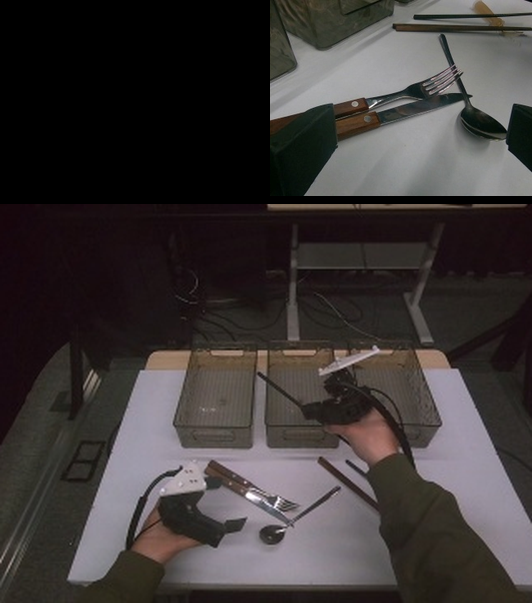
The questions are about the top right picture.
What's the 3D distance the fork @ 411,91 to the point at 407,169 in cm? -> 7.9
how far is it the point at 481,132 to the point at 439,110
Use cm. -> 4.5
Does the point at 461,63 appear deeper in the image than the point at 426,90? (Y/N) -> Y
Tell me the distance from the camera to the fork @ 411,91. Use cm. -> 18.4
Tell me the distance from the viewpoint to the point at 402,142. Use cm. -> 15.0
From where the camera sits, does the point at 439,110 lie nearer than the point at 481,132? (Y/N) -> N
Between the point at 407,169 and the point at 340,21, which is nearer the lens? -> point at 407,169
